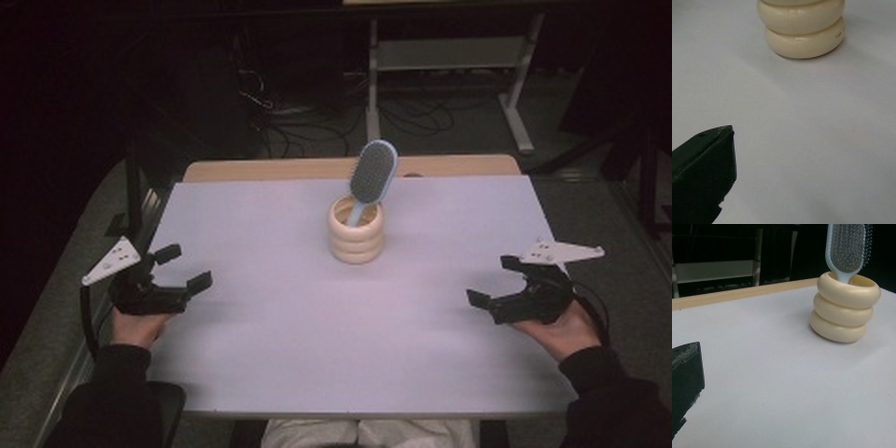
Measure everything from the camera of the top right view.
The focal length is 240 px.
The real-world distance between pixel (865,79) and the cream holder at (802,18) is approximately 3.7 in.
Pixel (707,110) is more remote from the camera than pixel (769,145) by 1.9 in.
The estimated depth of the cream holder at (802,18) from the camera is 9.9 in.
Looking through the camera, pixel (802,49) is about 10.9 in away.
